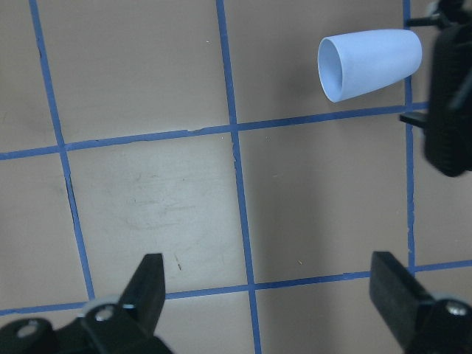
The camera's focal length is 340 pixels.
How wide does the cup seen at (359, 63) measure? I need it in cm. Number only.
7.0
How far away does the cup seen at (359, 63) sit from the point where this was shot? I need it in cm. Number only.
38.6
